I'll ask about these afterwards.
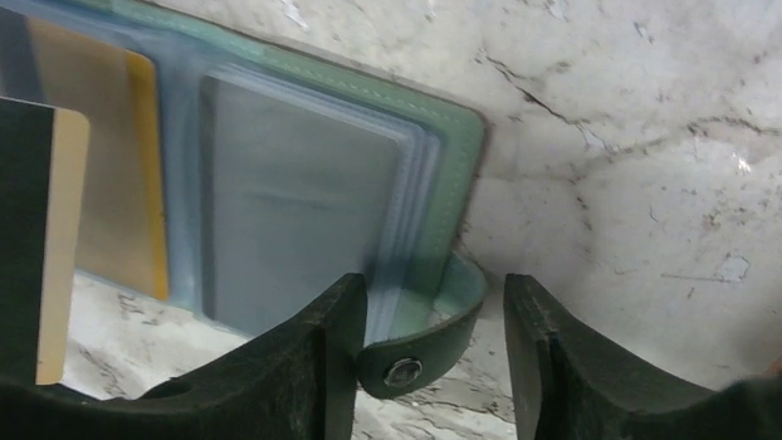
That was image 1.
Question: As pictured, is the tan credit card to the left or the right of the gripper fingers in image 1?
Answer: left

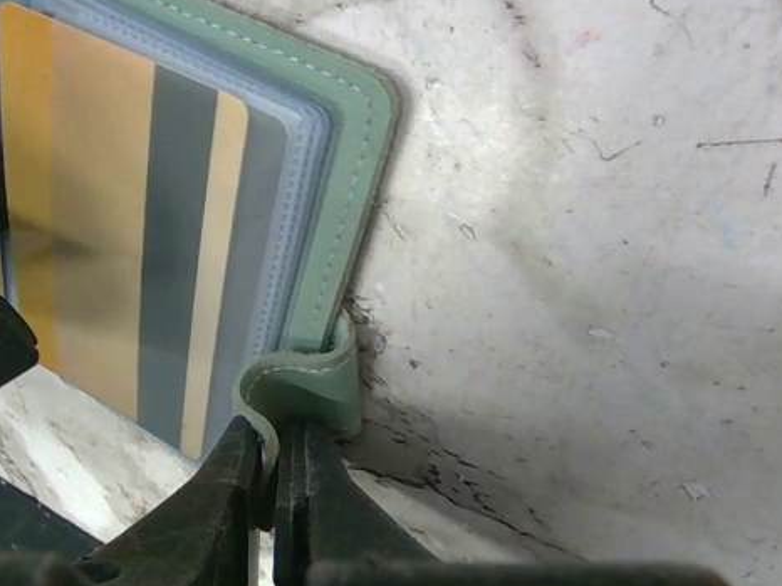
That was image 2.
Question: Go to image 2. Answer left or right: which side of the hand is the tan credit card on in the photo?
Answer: left

